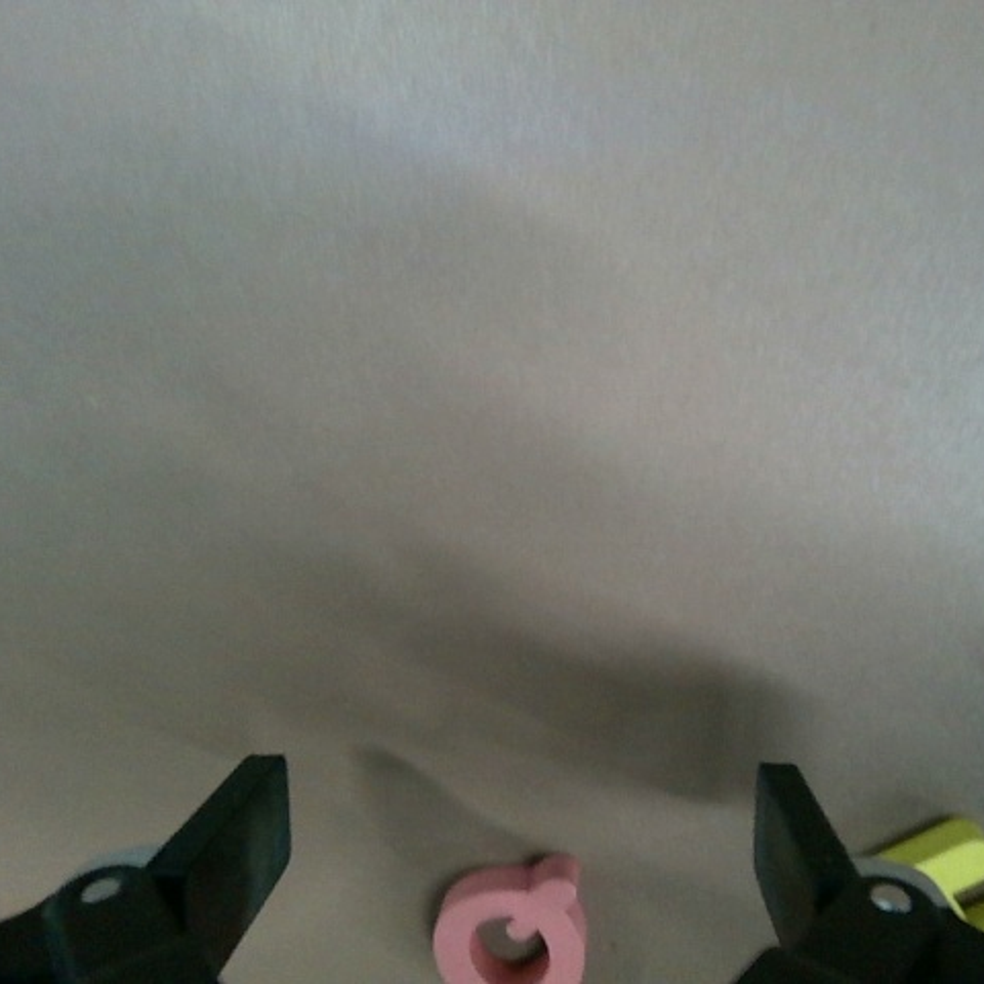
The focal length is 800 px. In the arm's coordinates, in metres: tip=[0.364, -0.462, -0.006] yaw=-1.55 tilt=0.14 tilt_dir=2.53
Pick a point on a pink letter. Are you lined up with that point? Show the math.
Pink letter: at (509, 929)
Going straight down, the gripper lands at: (525, 797)
Gap right in the image ≈ -0.003 m
Gap up in the image ≈ -0.026 m
Image right, in the arm's axes = (cos(yaw), sin(yaw)) = (cos(-1.55), sin(-1.55)) = (0.021, -1.000)
Image up, in the arm's axes = (-sin(yaw), cos(yaw)) = (1.000, 0.021)
Move = gap right * image right + gap up * image up = -0.003 * (0.021, -1.000) + (-0.026) * (1.000, 0.021) = (-0.026, 0.002) m
New position = tip + move = (0.364, -0.462) + (-0.026, 0.002) = (0.338, -0.460) m
Length of the move = sqrt((-0.026)^2 + 0.002^2) = 0.026 m
Lined up (within 0.02 m)? 0.026 >= 0.02, so no
